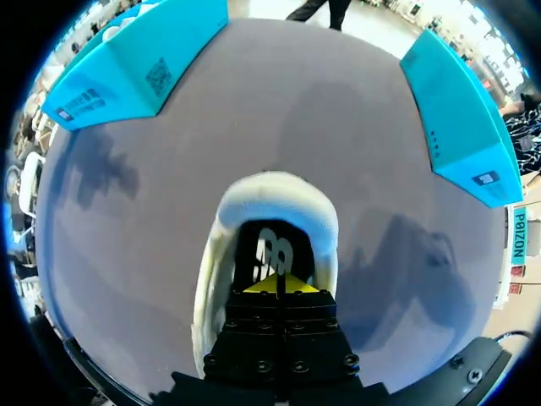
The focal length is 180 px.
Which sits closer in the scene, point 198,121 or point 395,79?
point 198,121

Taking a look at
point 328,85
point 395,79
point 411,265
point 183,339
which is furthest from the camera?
point 395,79

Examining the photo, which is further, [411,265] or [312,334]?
[411,265]

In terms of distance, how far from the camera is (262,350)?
0.051 m

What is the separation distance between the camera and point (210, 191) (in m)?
0.167

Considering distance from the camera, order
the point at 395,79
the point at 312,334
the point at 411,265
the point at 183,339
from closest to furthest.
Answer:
the point at 312,334
the point at 183,339
the point at 411,265
the point at 395,79

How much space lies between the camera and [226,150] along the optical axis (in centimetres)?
17.4

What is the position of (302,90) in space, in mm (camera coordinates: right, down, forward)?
(26, -154, 195)

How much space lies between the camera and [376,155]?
192 mm

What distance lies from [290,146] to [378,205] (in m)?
0.119

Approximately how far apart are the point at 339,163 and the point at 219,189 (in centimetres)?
13.0

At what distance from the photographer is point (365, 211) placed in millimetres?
180

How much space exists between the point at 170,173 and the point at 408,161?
30.3 cm

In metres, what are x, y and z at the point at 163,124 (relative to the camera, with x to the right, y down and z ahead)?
(-0.151, -0.106, 0.171)

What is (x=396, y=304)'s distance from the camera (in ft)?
0.559

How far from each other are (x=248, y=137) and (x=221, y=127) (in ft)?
0.116

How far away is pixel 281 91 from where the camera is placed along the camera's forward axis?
19.1 centimetres

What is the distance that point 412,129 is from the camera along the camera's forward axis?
20.9cm

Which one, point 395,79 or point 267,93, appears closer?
point 267,93

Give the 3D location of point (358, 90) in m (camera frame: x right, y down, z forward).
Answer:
(0.115, -0.177, 0.207)

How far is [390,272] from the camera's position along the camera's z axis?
17.5 cm

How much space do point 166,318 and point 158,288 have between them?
0.128 ft

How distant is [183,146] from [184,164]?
0.075 ft
